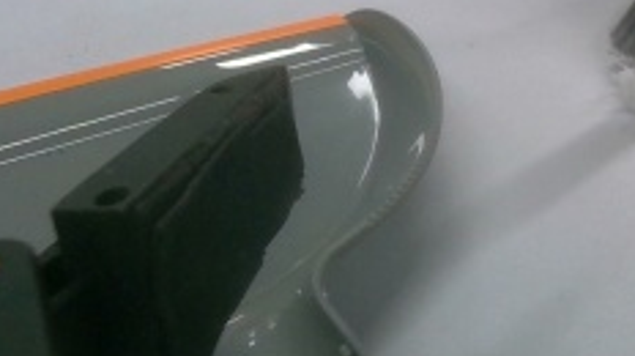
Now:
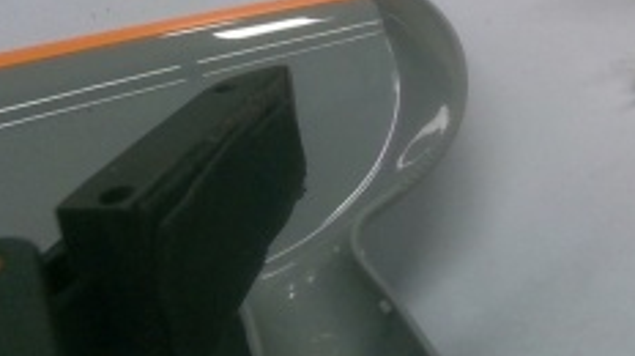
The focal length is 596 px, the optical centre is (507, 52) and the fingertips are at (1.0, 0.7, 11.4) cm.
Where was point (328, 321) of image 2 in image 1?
out of view
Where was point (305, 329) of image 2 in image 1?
out of view
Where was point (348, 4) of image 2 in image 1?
[329, 32]
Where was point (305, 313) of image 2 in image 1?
out of view
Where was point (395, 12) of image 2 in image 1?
[375, 38]
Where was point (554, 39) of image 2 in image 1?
[537, 59]
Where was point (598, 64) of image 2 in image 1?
[581, 83]
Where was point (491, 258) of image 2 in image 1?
[469, 291]
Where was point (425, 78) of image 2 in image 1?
[403, 101]
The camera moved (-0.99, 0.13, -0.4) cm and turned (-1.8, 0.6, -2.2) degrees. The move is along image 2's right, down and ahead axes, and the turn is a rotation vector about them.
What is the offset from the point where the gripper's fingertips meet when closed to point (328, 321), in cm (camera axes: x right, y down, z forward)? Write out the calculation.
In image 1: out of view, so can't triangulate
Depth by eye ≈ 15.1 cm
Right of the camera = (x - centre x) * depth / focal length = (328 - 507) * 15.1 / 596 = -4.5 cm
Down from the camera = (y - centre y) * depth / focal length = (321 - 52) * 15.1 / 596 = 6.8 cm
Offset = (right, down, depth) - fingertips = (-4.5, 6.8, 15.1) - (1.0, 0.7, 11.4) = (-5.5, 6.1, 3.7) cm
Is that point where the fingertips would close? no
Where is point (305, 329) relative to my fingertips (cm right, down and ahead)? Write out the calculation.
In image 1: out of view, so can't triangulate
Depth by eye ≈ 14.7 cm
Right of the camera = (x - centre x) * depth / focal length = (305 - 507) * 14.7 / 596 = -5.0 cm
Down from the camera = (y - centre y) * depth / focal length = (329 - 52) * 14.7 / 596 = 6.8 cm
Offset = (right, down, depth) - fingertips = (-5.0, 6.8, 14.7) - (1.0, 0.7, 11.4) = (-6.0, 6.1, 3.3) cm
Is that point where the fingertips would close? no
